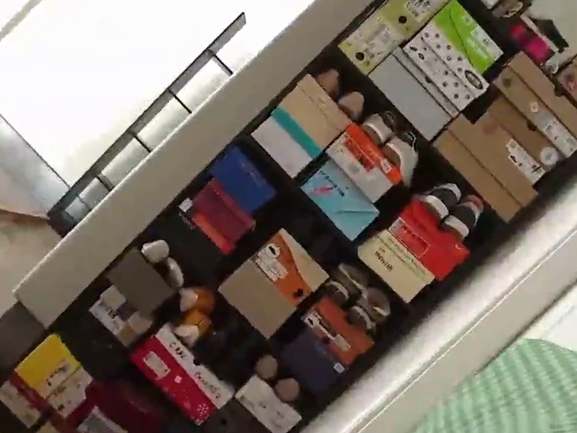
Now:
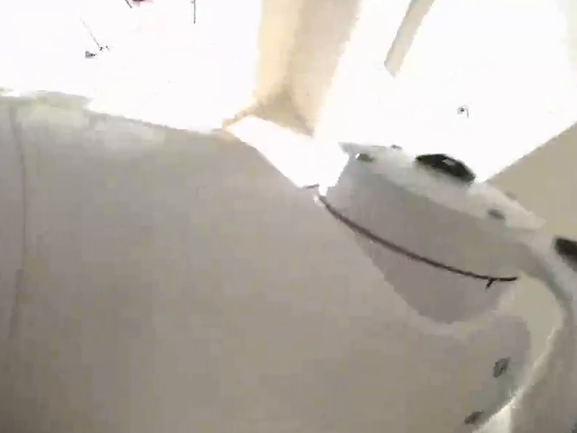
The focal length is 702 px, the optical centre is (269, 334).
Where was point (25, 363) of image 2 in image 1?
out of view
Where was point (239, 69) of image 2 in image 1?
out of view
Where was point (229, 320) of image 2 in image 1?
out of view
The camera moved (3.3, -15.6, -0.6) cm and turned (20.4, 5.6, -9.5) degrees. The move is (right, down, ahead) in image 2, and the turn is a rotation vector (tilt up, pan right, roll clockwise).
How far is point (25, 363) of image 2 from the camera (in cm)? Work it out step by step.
Same point in image 1: out of view, so can't triangulate
Depth ≈ 15.1 cm
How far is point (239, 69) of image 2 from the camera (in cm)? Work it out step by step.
Same point in image 1: out of view, so can't triangulate
Depth ≈ 484.9 cm
